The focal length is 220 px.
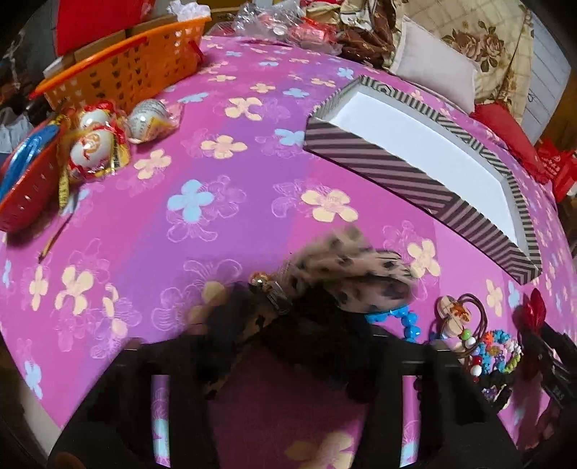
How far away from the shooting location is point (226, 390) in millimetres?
99

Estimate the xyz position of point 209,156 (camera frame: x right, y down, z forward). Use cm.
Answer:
(-7.1, -7.5, 19.0)

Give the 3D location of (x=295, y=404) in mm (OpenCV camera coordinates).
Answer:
(6, 94, 99)

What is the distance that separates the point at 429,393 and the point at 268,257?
12.0cm

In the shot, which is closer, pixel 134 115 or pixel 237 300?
pixel 237 300

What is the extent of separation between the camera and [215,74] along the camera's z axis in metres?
0.31

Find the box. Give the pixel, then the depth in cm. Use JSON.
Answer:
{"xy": [378, 169], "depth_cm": 17.8}

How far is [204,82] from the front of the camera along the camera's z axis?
29.0cm

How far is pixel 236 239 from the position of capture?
149 millimetres

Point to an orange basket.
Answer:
[122,68]

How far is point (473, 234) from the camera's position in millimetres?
161

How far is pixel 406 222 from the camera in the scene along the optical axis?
6.87 inches

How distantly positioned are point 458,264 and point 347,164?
142mm

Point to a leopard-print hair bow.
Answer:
(346,274)

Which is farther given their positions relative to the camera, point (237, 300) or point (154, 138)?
point (154, 138)

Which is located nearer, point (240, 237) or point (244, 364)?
point (244, 364)

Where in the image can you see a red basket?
(25, 191)

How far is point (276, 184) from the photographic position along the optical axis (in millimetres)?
179

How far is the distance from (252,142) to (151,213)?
11.8 cm

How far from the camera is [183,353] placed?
0.219 ft

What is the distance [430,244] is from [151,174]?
0.26m
